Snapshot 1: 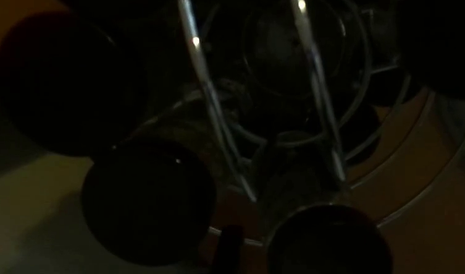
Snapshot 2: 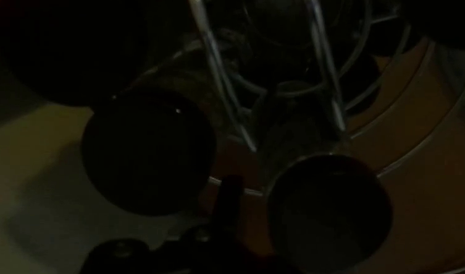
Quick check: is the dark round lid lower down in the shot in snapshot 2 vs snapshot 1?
no
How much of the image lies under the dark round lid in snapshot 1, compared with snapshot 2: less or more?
less
